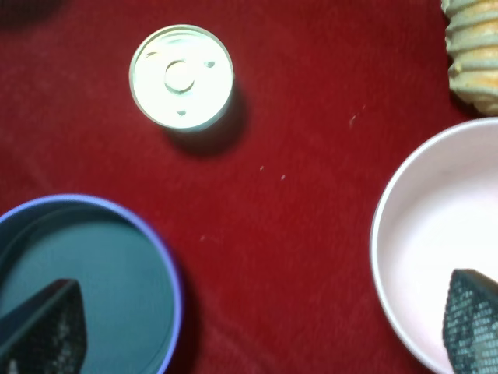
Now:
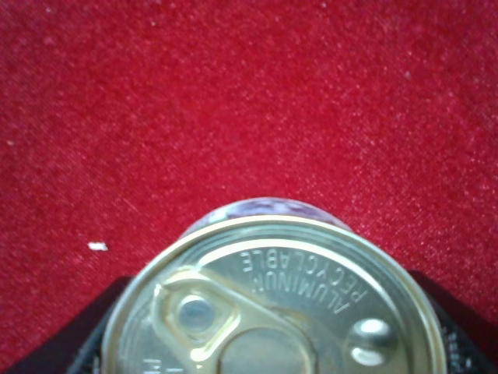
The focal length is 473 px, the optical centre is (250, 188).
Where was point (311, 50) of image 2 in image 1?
out of view
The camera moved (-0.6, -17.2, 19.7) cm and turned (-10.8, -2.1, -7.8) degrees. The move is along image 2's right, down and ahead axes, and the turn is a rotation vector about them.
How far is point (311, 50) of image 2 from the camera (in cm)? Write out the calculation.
Same point in image 1: out of view, so can't triangulate
Depth ≈ 11.8 cm
